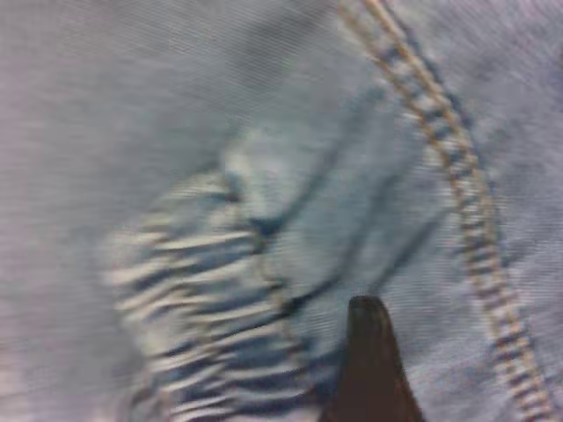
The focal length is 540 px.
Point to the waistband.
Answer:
(211, 309)

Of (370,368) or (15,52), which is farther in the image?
(15,52)

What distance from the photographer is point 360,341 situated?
10.5 cm

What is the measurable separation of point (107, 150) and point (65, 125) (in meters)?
0.022

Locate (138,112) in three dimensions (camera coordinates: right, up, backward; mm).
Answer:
(-62, 43, -225)

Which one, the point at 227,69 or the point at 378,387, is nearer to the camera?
the point at 378,387

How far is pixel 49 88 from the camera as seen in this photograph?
225 millimetres

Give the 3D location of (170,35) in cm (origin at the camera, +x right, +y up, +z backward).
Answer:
(-4.8, 7.4, -22.1)

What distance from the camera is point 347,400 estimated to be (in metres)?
0.085

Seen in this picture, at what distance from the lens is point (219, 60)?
0.221 meters

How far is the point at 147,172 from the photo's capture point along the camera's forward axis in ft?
0.746

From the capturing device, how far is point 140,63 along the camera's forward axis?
22.3 cm

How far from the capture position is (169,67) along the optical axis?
22.3 centimetres

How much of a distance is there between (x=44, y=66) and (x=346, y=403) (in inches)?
7.86

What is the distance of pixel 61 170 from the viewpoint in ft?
0.756

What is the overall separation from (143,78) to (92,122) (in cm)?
2.9

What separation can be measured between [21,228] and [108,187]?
4.3cm

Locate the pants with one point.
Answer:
[220, 133]
